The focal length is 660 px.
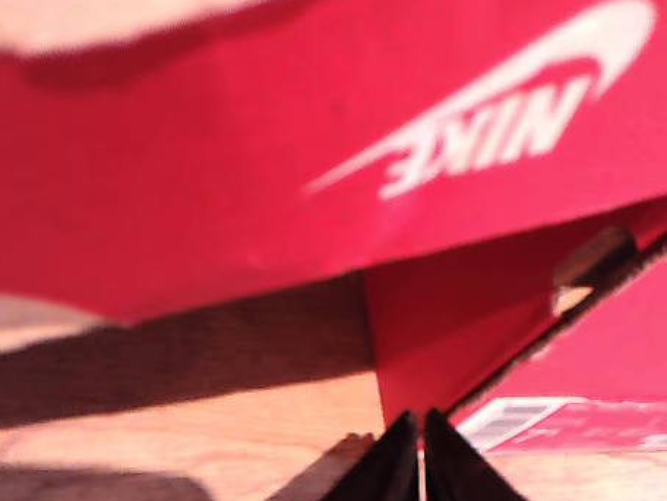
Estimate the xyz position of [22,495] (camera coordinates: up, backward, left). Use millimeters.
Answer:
(-49, -137, 61)

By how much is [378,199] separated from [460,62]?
0.67 inches

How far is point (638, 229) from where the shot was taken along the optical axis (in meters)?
0.090

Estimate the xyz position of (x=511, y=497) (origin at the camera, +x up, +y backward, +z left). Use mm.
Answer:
(-35, -90, -25)

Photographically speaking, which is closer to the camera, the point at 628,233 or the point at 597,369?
the point at 628,233

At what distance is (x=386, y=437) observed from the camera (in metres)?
0.115

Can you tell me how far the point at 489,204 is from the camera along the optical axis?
0.232 ft

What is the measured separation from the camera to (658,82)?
0.060 meters

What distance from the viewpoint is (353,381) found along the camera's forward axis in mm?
178

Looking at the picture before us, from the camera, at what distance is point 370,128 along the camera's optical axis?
0.198 ft

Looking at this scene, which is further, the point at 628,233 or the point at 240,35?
the point at 628,233

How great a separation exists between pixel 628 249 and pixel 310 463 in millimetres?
98

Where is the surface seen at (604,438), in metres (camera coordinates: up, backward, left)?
(-0.052, -0.173, -0.074)

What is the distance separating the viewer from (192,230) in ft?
0.221

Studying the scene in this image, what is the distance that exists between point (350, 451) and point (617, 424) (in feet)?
0.226

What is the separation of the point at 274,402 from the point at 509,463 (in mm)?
70

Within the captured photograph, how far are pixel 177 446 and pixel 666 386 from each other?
0.362ft

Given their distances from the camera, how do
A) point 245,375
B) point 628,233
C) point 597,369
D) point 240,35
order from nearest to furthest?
point 240,35, point 628,233, point 597,369, point 245,375

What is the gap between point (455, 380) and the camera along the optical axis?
0.136 metres

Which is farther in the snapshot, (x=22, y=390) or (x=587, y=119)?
(x=22, y=390)

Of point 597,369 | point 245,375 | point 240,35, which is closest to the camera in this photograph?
point 240,35

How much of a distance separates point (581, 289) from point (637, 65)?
0.163 feet

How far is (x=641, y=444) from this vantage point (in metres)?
0.189
